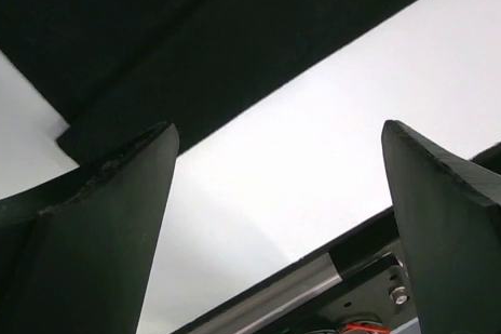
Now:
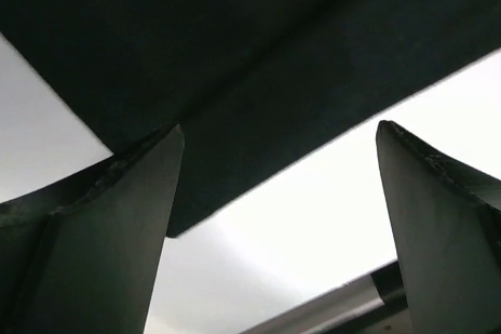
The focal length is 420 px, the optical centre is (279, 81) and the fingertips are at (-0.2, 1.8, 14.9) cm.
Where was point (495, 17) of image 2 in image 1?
out of view
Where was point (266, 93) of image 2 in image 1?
[200, 45]
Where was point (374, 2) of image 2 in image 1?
out of view
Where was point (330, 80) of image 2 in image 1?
[260, 32]
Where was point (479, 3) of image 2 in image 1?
out of view
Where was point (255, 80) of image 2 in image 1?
[188, 32]
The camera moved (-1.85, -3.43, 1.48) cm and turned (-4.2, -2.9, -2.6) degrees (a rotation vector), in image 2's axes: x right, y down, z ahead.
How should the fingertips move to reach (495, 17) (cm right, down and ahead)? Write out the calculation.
In image 1: out of view, so can't triangulate
Depth by eye ≈ 16.3 cm
Right of the camera = (x - centre x) * depth / focal length = (495 - 279) * 16.3 / 420 = 8.4 cm
Down from the camera = (y - centre y) * depth / focal length = (17 - 81) * 16.3 / 420 = -2.5 cm
Offset = (right, down, depth) - fingertips = (8.4, -2.5, 16.3) - (-0.2, 1.8, 14.9) = (8.6, -4.3, 1.4) cm
If I closed now, would that point be between the fingertips? no
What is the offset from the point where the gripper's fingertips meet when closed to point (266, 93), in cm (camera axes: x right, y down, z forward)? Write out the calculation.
In image 1: (200, 45)
Lens distortion: small
Corrected for the turn = (200, 45) rotated by (4.2, 2.9, 2.6) degrees = (224, 11)
Shift in y = 11 - 93 = -82 px
Pixels from centre = 11 - 81 = -70 px
Depth = (focal length * move down - pixels from centre * move ahead) / shift = (420 * (-3.43) - (-70) * 1.48) / (-82) = (-1440.6 - (-103.6)) / (-82) = -1337 / (-82) = 16.3 cm
Right of the camera = (x - centre x) * depth / focal length = (266 - 279) * 16.3 / 420 = -0.5 cm
Down from the camera = (y - centre y) * depth / focal length = (93 - 81) * 16.3 / 420 = 0.5 cm
Offset = (right, down, depth) - fingertips = (-0.5, 0.5, 16.3) - (-0.2, 1.8, 14.9) = (-0.3, -1.3, 1.4) cm
If I closed now, would that point be between the fingertips? no
